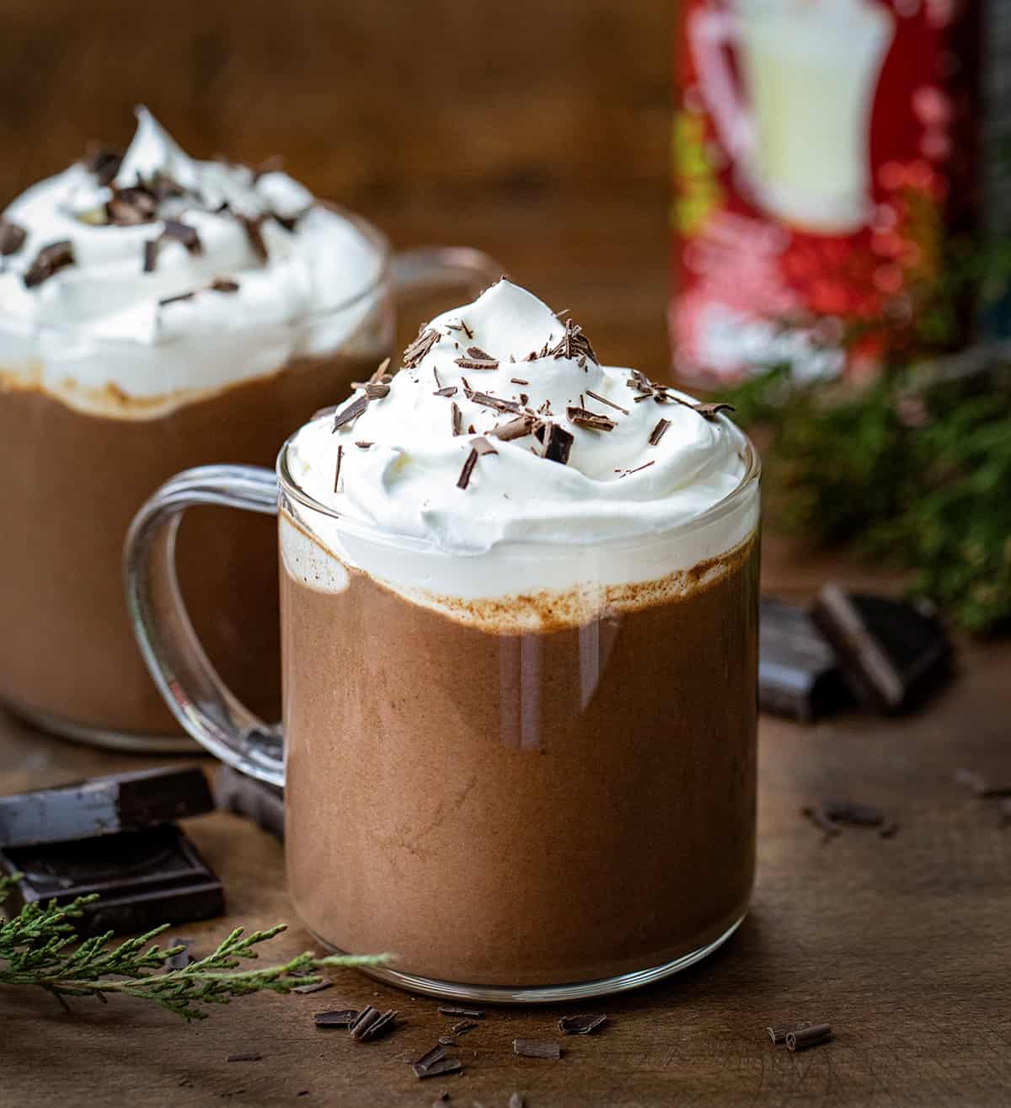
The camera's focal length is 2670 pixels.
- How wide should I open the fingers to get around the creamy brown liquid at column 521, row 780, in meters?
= 0.079
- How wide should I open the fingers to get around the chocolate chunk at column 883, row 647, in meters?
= 0.023
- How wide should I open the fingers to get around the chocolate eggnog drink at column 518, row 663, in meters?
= 0.078
